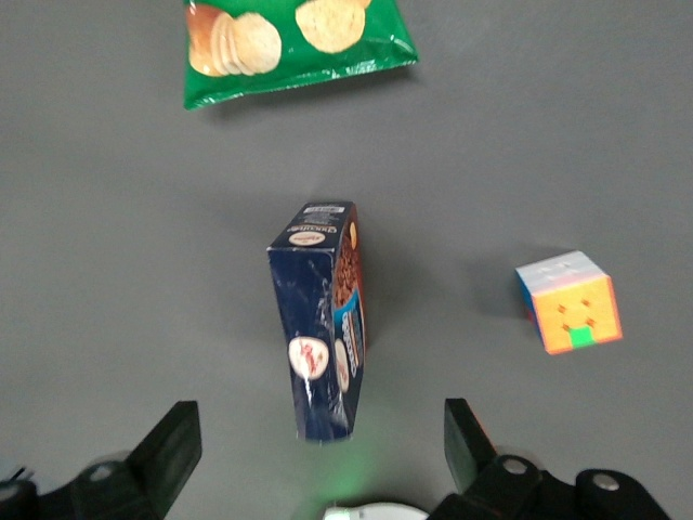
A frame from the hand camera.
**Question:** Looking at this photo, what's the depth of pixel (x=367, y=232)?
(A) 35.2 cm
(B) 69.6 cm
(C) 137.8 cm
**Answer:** (A) 35.2 cm

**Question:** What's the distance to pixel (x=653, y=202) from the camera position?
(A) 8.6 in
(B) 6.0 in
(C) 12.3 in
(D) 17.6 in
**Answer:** (C) 12.3 in

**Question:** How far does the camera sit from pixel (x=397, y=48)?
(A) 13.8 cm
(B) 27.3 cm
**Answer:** (B) 27.3 cm

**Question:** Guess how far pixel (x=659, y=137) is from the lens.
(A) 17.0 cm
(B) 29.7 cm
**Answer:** (B) 29.7 cm

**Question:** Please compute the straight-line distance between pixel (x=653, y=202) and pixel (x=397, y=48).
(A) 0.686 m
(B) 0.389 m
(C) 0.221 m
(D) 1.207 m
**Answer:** (C) 0.221 m

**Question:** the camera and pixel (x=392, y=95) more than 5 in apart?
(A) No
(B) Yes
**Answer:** (B) Yes

